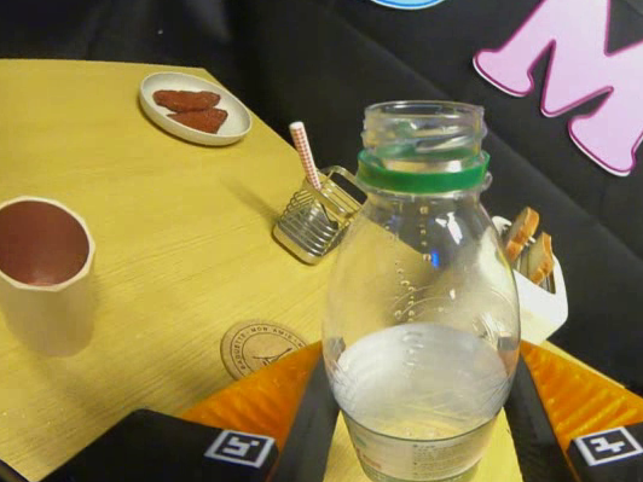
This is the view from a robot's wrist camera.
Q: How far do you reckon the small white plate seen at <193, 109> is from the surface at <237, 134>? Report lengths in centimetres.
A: around 9.7cm
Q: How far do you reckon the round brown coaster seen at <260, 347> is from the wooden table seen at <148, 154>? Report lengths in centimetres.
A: around 36.0cm
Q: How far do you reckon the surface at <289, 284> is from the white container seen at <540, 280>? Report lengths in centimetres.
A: around 28.0cm
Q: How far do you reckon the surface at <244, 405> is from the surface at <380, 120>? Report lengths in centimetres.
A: around 10.0cm
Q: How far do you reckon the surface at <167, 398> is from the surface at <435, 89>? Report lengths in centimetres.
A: around 62.8cm
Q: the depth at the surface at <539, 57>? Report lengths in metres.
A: around 0.504m
